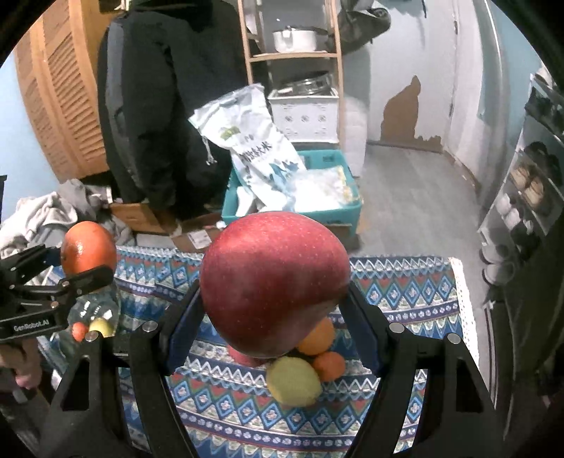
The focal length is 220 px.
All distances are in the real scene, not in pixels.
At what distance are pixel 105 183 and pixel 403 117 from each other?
193.8 cm

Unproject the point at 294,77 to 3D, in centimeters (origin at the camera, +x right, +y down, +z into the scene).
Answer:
(8.1, -57.4, 68.6)

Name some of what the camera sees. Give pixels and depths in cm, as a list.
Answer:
- lemon (294,382): 21.9 cm
- tabletop (405,282): 32.1 cm

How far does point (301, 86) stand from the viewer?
2.124 ft

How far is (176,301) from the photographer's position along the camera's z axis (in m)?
0.353

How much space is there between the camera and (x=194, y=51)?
42.3 cm

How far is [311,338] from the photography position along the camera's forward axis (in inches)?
10.41

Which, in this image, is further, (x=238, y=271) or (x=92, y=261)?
(x=92, y=261)

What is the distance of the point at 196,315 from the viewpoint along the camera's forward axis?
9.2 centimetres

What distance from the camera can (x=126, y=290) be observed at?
1.311 feet

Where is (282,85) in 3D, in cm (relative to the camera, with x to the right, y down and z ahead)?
(3.6, -51.8, 67.1)

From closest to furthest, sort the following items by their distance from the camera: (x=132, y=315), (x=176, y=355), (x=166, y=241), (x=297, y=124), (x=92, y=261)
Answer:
(x=176, y=355) < (x=92, y=261) < (x=132, y=315) < (x=297, y=124) < (x=166, y=241)

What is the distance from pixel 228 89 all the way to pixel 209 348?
648mm

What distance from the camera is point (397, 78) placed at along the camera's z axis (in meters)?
1.001

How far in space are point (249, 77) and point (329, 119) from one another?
0.944 feet

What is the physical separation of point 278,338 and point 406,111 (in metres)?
1.663

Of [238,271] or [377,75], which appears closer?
[238,271]

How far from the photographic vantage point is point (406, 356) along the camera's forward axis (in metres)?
0.055
